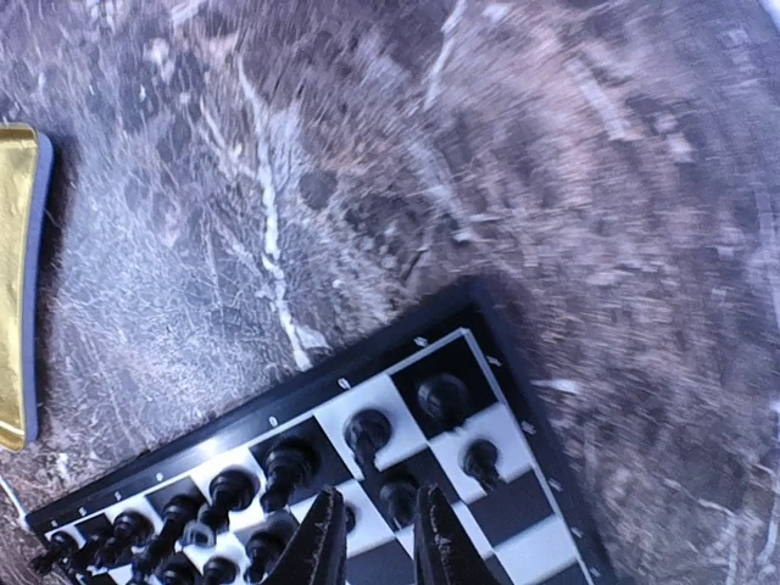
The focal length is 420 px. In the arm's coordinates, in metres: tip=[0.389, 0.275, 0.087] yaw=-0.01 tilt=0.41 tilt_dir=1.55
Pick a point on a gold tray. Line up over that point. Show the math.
Gold tray: pixel (26, 149)
Where the gripper would land: (380, 430)
Gap right in the image ≈ -0.190 m
Gap up in the image ≈ 0.128 m
Image right, in the arm's axes = (cos(yaw), sin(yaw)) = (cos(-0.01), sin(-0.01)) = (1.000, -0.010)
Image up, in the arm's axes = (-sin(yaw), cos(yaw)) = (0.010, 1.000)
Move = gap right * image right + gap up * image up = -0.190 * (1.000, -0.010) + 0.128 * (0.010, 1.000) = (-0.189, 0.130) m
Target = tip + move = (0.389, 0.275) + (-0.189, 0.130) = (0.200, 0.405) m
Distance to move = sqrt((-0.189)^2 + 0.130^2) = 0.229 m
Lined up to begin with (within 0.02 m)? 0.229 >= 0.02, so no
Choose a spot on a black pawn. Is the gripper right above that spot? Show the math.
Black pawn: pixel (232, 490)
Where the gripper would land: (380, 430)
Gap right in the image ≈ -0.058 m
Gap up in the image ≈ -0.027 m
Image right, in the arm's axes = (cos(yaw), sin(yaw)) = (cos(-0.01), sin(-0.01)) = (1.000, -0.010)
Image up, in the arm's axes = (-sin(yaw), cos(yaw)) = (0.010, 1.000)
Move = gap right * image right + gap up * image up = -0.058 * (1.000, -0.010) + (-0.027) * (0.010, 1.000) = (-0.058, -0.026) m
Target = tip + move = (0.389, 0.275) + (-0.058, -0.026) = (0.331, 0.249) m
Distance to move = sqrt((-0.058)^2 + (-0.026)^2) = 0.064 m
Lined up (within 0.02 m)? 0.064 >= 0.02, so no
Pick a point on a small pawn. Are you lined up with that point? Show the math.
Small pawn: pixel (215, 566)
Where the gripper would land: (380, 430)
Gap right in the image ≈ -0.074 m
Gap up in the image ≈ -0.072 m
Image right, in the arm's axes = (cos(yaw), sin(yaw)) = (cos(-0.01), sin(-0.01)) = (1.000, -0.010)
Image up, in the arm's axes = (-sin(yaw), cos(yaw)) = (0.010, 1.000)
Move = gap right * image right + gap up * image up = -0.074 * (1.000, -0.010) + (-0.072) * (0.010, 1.000) = (-0.075, -0.071) m
Target = tip + move = (0.389, 0.275) + (-0.075, -0.071) = (0.314, 0.204) m
Distance to move = sqrt((-0.075)^2 + (-0.071)^2) = 0.103 m
Lined up (within 0.02 m)? 0.103 >= 0.02, so no
